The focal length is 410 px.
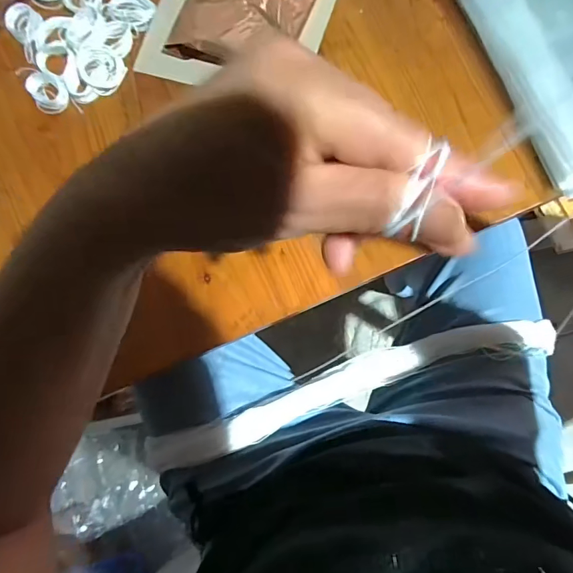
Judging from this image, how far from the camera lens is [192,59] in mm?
380

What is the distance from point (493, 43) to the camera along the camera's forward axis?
1.073 ft

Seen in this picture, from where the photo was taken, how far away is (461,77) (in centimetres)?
34.6

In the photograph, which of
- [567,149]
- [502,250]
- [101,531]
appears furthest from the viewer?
[101,531]

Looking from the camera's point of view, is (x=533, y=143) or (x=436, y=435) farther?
(x=436, y=435)

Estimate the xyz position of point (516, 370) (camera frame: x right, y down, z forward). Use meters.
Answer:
(0.260, 0.095, 0.463)

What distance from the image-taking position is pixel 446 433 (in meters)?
0.39

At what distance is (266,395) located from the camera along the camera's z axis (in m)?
0.45

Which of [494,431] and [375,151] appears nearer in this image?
[375,151]

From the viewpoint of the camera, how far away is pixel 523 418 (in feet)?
1.45

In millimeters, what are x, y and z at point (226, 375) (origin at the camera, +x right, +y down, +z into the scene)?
(-64, 94, 434)

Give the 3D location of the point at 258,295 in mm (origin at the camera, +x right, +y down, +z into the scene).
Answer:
(-23, 8, 343)

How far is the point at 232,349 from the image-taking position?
0.45 m

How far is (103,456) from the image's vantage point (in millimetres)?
1097

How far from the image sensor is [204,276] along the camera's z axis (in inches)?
13.76

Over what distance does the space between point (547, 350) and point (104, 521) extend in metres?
1.14

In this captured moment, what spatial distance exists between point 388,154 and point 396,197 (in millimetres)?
14

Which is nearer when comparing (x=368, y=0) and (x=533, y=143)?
(x=533, y=143)

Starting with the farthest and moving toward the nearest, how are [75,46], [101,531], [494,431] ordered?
[101,531]
[494,431]
[75,46]

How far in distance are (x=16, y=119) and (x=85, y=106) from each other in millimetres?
68

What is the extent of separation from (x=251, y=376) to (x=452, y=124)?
12.32 inches

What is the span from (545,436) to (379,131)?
1.459 feet

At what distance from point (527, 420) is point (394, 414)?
0.14 meters
